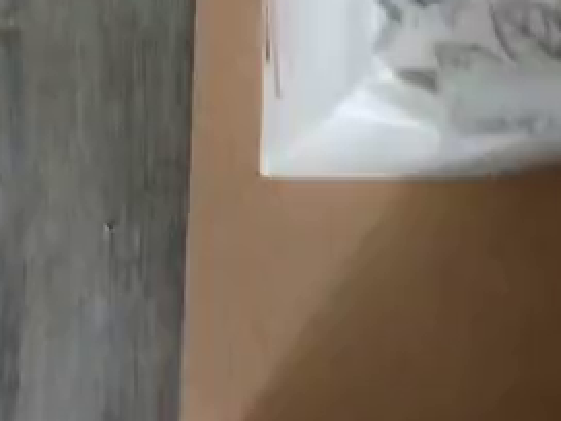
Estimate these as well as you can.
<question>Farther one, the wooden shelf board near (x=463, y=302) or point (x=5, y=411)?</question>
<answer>point (x=5, y=411)</answer>
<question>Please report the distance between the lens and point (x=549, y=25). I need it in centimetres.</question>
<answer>15.9 cm</answer>
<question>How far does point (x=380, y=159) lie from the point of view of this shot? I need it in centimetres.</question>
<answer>27.8 cm</answer>
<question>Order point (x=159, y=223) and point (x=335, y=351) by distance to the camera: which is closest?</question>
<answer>point (x=335, y=351)</answer>
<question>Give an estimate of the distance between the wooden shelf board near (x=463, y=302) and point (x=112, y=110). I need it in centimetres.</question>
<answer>13.7 cm</answer>
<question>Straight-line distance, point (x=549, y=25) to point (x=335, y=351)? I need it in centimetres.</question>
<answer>19.4 cm</answer>
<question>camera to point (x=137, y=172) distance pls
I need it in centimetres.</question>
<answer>41.0 cm</answer>
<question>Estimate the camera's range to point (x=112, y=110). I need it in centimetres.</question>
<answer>41.0 cm</answer>
